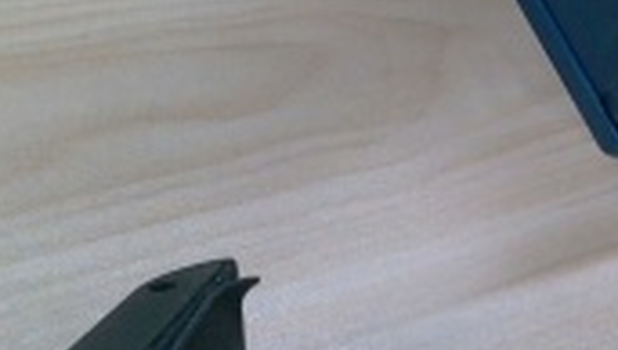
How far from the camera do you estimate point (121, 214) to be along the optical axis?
0.486 feet

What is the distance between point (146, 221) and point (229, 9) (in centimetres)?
5.4

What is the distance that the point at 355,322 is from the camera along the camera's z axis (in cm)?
14.0

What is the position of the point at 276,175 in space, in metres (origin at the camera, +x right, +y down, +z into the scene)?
(-0.005, 0.000, 0.156)

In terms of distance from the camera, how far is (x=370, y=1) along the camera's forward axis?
184 mm

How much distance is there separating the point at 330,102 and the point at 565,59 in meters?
0.056

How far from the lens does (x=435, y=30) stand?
181mm

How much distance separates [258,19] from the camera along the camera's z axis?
17.7 cm

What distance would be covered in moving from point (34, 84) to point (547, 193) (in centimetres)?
10.2

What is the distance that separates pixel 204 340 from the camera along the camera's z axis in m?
0.085

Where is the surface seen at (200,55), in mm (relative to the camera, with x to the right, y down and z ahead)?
(-21, -24, 170)

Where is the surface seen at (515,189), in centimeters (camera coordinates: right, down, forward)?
(4.3, 0.3, 16.0)

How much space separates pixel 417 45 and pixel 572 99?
3.8 centimetres

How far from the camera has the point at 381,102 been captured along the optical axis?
0.552 feet

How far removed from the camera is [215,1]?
178mm

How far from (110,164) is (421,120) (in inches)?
2.42

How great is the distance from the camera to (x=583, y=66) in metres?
0.171
